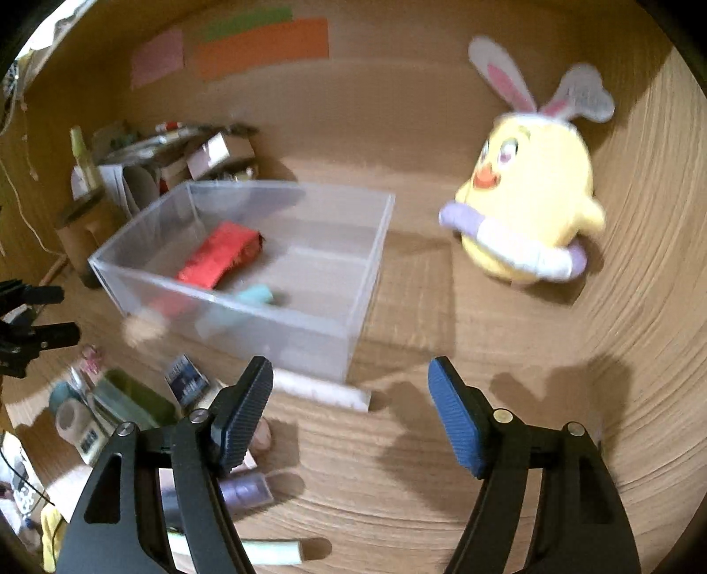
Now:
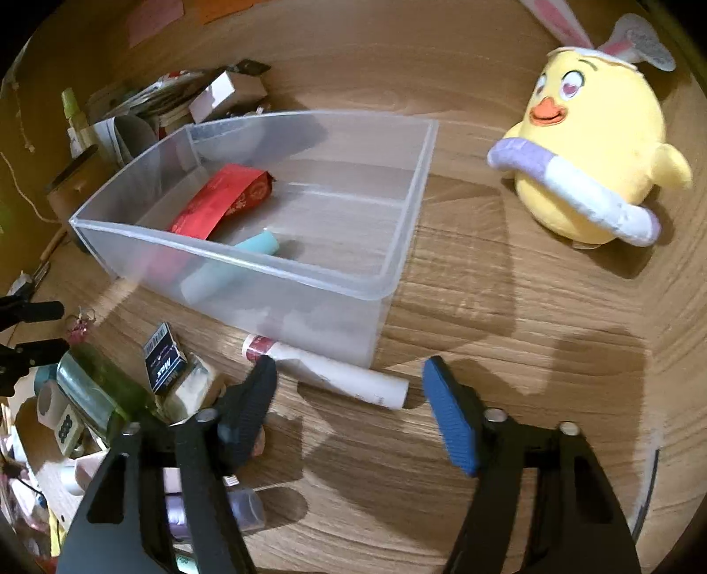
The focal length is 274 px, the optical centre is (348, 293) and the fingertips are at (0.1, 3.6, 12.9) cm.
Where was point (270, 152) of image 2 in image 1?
[259, 210]
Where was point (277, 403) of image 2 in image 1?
[278, 412]
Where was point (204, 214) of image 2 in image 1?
[208, 267]
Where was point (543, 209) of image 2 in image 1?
[481, 259]
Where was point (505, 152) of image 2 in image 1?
[450, 216]
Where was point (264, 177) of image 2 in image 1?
[256, 237]
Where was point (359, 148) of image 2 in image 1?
[333, 214]
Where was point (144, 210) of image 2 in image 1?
[151, 256]
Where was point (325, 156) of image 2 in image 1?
[305, 217]
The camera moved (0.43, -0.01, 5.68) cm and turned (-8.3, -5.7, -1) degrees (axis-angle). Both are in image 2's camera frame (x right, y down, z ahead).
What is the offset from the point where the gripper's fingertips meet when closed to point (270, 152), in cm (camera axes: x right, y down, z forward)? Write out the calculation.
Same point in image 1: (259, 210)
Lens distortion: too large to triangulate
Depth ≈ 21.9 cm
Right of the camera ≈ -7.1 cm
Down from the camera ≈ -12.9 cm
From the fingertips = (right, down, depth) - fingertips = (-7.1, -12.9, 21.9) - (0.1, 3.6, 12.9) = (-7.2, -16.5, 9.0) cm
If I closed now, would that point be between the fingertips? no
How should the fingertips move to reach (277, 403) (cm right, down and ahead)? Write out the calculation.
Same point in image 1: (278, 412)
Lens distortion: too large to triangulate
Depth ≈ 12.4 cm
Right of the camera ≈ -3.5 cm
Down from the camera ≈ 5.5 cm
From the fingertips = (right, down, depth) - fingertips = (-3.5, 5.5, 12.4) - (0.1, 3.6, 12.9) = (-3.6, 1.9, -0.5) cm
If I closed now, would that point be between the fingertips? maybe
